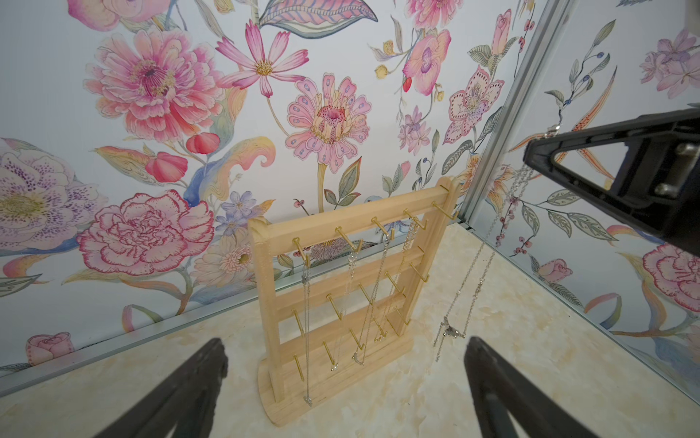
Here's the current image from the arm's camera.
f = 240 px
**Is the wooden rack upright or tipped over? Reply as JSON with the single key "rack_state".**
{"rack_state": "upright"}

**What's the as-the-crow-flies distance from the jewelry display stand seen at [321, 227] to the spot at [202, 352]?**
0.136 meters

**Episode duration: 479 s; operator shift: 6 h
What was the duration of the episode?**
The episode lasted 479 s.

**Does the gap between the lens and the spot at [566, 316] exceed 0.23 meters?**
Yes

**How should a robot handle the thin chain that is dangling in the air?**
Move it slowly and keep it clear of the pegs so it doesn't swing, snag or tangle.

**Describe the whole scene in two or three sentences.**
A pale wooden rack with rows of gold-coloured pegs stands on a cream, marble-patterned surface, with several thin chains hanging from it. A black gripper reaches in from the right with another chain dangling from it. The walls behind are white and covered with a colourful floral pattern, mostly pink blossoms.

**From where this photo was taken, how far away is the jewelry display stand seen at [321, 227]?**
0.213 meters

